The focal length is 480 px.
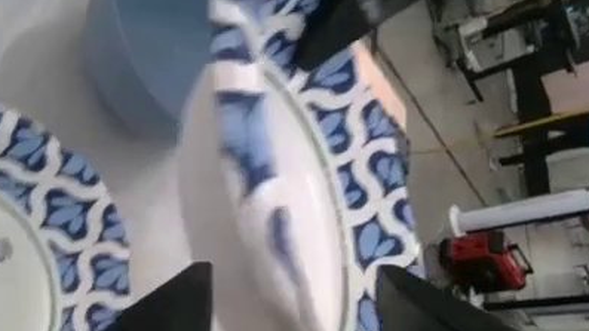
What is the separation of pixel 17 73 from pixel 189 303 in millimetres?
307

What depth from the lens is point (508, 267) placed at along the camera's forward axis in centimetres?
318.3

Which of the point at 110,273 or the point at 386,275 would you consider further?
the point at 110,273

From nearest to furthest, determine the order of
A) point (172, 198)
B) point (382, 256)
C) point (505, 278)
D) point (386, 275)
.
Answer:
point (386, 275)
point (382, 256)
point (172, 198)
point (505, 278)

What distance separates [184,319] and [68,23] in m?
0.364

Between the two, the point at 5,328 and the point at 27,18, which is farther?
the point at 27,18

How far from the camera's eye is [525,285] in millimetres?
3378

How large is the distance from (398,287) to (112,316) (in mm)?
228

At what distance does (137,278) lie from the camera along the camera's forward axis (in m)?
0.344

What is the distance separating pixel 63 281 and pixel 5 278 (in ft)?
0.105

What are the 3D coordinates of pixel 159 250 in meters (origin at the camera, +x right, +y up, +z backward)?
(-0.110, -0.068, -0.372)

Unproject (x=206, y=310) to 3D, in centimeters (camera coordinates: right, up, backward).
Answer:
(-1.7, -2.8, -8.9)

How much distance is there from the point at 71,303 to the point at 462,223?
133.57 inches

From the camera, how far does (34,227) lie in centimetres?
26.2

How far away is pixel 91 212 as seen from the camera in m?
0.268

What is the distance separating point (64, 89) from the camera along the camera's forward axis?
0.342 meters

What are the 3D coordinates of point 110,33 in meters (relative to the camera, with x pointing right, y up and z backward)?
(-0.121, 0.087, -0.308)

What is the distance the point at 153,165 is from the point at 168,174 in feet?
0.059

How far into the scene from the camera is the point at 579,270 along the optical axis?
339.5cm

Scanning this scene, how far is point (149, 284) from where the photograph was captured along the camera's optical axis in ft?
1.153

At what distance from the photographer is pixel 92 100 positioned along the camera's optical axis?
360 millimetres

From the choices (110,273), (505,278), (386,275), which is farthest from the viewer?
(505,278)

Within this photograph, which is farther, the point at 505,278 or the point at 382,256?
the point at 505,278
